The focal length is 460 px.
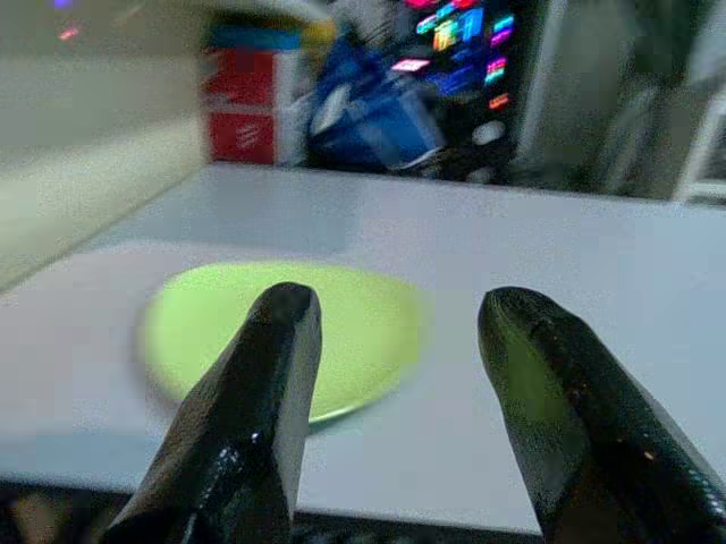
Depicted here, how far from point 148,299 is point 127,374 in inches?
4.16

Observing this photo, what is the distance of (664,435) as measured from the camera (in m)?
0.060

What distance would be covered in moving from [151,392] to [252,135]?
68.4 cm

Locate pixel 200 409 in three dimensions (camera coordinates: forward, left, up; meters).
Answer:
(0.063, 0.023, -0.020)

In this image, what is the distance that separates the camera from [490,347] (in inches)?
3.93

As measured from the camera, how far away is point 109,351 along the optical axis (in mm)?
338

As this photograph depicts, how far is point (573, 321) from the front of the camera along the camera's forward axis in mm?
80

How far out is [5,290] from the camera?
1.341ft

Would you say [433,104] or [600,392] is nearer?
[600,392]

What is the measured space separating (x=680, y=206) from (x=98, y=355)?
943 millimetres

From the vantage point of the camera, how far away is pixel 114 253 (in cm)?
48.6

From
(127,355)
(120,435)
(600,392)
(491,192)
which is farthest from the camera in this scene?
(491,192)

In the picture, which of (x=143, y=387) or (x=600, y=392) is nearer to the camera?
(x=600, y=392)

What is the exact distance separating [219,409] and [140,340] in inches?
12.95

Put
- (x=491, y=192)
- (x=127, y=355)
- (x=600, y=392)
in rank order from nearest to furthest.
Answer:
1. (x=600, y=392)
2. (x=127, y=355)
3. (x=491, y=192)

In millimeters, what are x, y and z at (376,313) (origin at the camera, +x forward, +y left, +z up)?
(384, -11, -39)

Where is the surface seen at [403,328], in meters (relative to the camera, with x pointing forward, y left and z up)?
(0.363, -0.032, -0.048)

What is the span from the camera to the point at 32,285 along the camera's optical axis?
42.0 cm

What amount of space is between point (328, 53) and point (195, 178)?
1.281 ft

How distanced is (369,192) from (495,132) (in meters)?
0.492

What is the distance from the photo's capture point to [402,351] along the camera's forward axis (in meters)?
0.337

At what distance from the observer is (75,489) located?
23.9cm

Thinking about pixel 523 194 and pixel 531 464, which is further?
pixel 523 194
